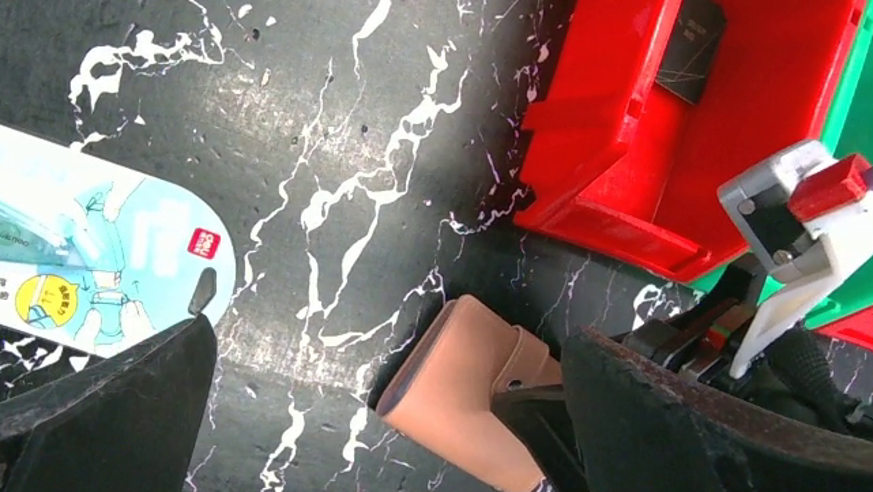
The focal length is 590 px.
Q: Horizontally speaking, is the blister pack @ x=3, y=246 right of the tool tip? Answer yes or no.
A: No.
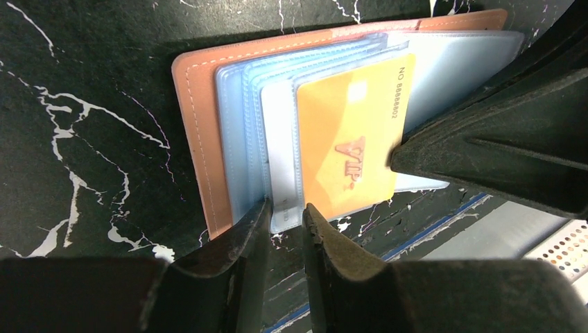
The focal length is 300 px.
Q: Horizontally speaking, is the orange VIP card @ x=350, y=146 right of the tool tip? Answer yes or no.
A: Yes.
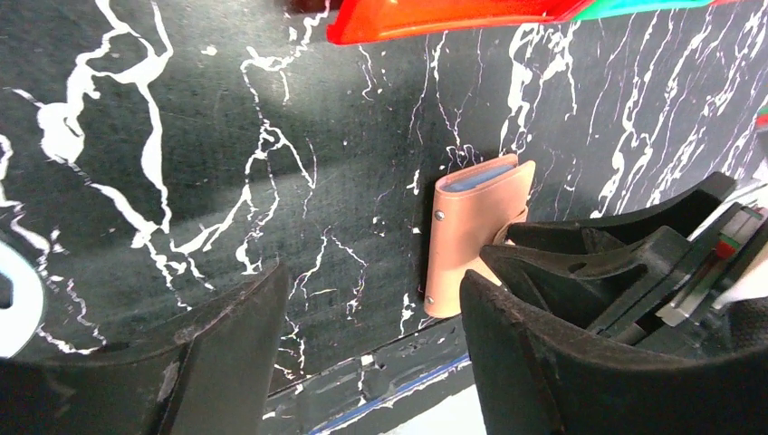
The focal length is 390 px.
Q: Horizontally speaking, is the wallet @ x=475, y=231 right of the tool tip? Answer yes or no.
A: Yes.
